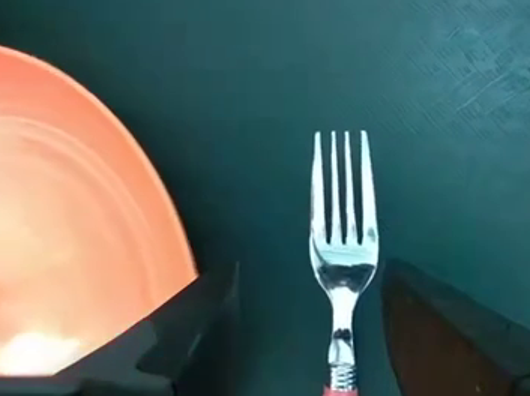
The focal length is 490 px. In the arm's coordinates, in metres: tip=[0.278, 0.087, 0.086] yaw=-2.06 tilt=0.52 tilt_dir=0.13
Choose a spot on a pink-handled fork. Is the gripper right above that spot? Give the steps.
Pink-handled fork: pixel (343, 246)
Where the gripper would land: (363, 259)
Gap right in the picture ≈ -0.007 m
Gap up in the picture ≈ 0.005 m
Picture right, in the arm's axes = (cos(yaw), sin(yaw)) = (cos(-2.06), sin(-2.06)) = (-0.470, -0.883)
Picture up, in the arm's axes = (-sin(yaw), cos(yaw)) = (0.883, -0.470)
Move = gap right × picture right + gap up × picture up = -0.007 × (-0.470, -0.883) + 0.005 × (0.883, -0.470) = (0.008, 0.004) m
Target = tip + move = (0.278, 0.087) + (0.008, 0.004) = (0.286, 0.091) m
Length of the move = √(0.008² + 0.004²) = 0.009 m
Lined up (within 0.02 m)? 0.009 < 0.02, so yes
